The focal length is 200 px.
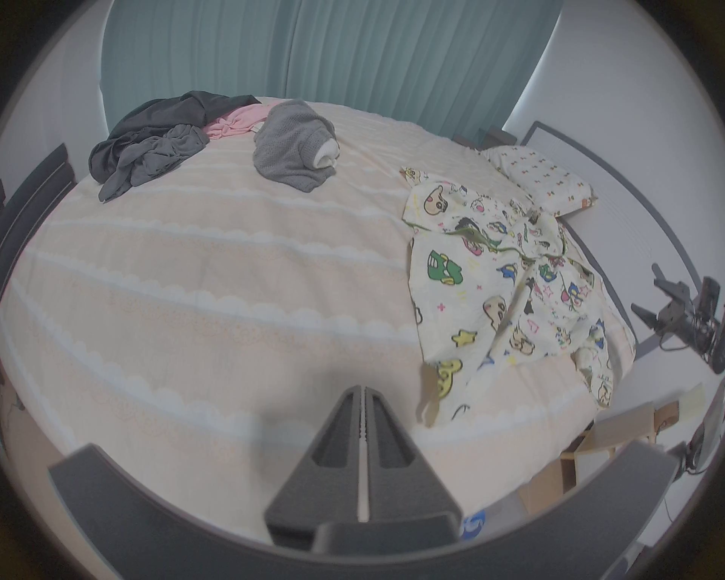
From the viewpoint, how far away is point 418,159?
0.451 metres

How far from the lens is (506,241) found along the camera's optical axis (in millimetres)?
287

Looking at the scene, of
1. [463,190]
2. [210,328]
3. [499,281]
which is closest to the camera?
[210,328]

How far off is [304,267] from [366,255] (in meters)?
0.062

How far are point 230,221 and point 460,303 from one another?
0.840ft

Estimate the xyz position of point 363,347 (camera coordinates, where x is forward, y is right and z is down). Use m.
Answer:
(0.141, 0.001, 0.042)

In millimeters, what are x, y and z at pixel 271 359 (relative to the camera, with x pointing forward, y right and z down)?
(120, -60, 46)

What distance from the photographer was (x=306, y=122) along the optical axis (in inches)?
8.92

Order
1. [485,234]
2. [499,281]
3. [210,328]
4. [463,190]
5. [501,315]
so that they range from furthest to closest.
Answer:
[463,190], [485,234], [499,281], [501,315], [210,328]

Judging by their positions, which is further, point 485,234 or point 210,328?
point 485,234

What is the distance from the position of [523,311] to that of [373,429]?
0.243 m

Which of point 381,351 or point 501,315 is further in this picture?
point 501,315

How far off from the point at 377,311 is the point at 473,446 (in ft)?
0.445

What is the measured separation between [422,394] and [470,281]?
0.140 meters

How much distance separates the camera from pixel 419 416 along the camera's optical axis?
0.391 ft

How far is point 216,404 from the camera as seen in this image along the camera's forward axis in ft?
0.306

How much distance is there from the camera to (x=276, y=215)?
0.202 metres

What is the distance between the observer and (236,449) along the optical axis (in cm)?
8.2

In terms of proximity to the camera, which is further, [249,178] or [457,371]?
[249,178]

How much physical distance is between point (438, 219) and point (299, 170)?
0.670 ft

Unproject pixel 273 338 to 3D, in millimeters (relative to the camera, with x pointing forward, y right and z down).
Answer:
(128, -62, 34)

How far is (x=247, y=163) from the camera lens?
0.258 meters

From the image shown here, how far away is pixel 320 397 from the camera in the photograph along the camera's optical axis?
0.114 metres
